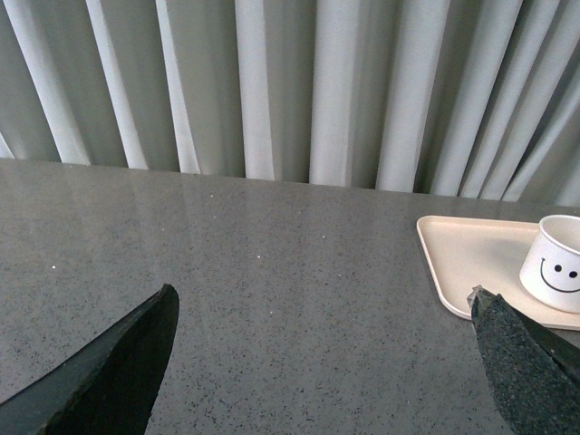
camera distance the point at (391, 131) minus the point at (440, 281) (inches): 6.8
the point at (207, 144) depth (inches): 27.7
line length the point at (35, 228) to the point at (391, 131) (inches): 23.8
depth at the point at (35, 228) (inches): 21.9
